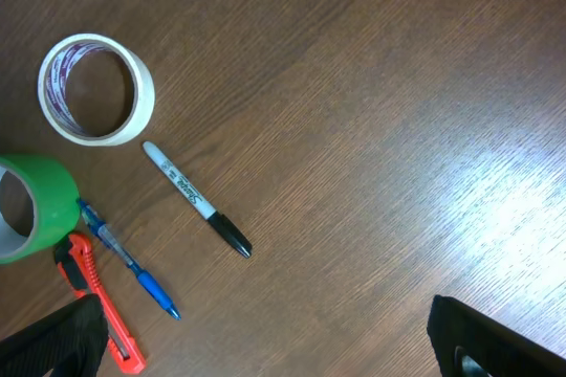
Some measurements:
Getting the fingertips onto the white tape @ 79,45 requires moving 16.2 centimetres left, 6.2 centimetres up and 23.4 centimetres forward.
